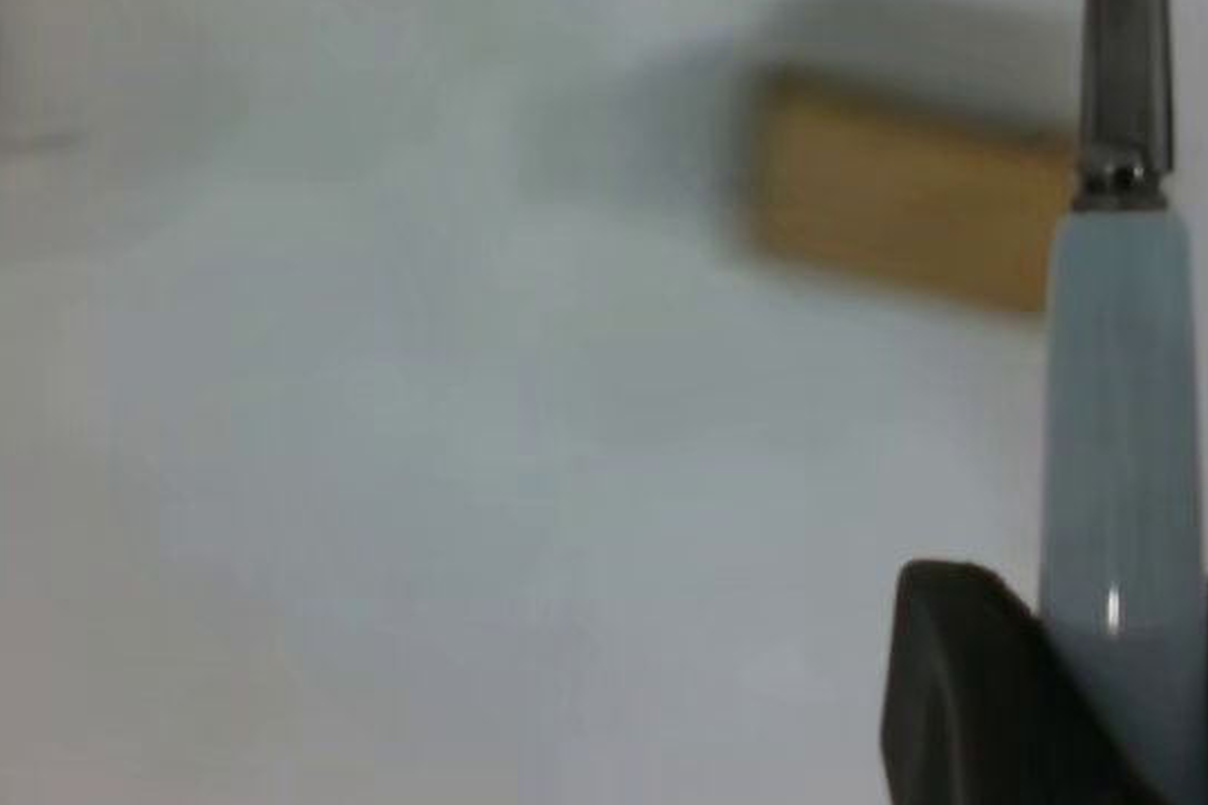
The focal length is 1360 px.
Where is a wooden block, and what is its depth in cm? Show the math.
Pixel: (884, 191)
Opposite edges: (888, 283), (927, 115)
Size in pixels = √((927 - 888)² + (283 - 115)²) = 172 px
True size ≈ 3.0 cm
Depth = focal length · true size / size in pixels = 1360 · 3.0 / 172 = 23.7 cm
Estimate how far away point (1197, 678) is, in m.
0.109
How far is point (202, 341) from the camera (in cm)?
29.9
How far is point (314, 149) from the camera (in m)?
0.276
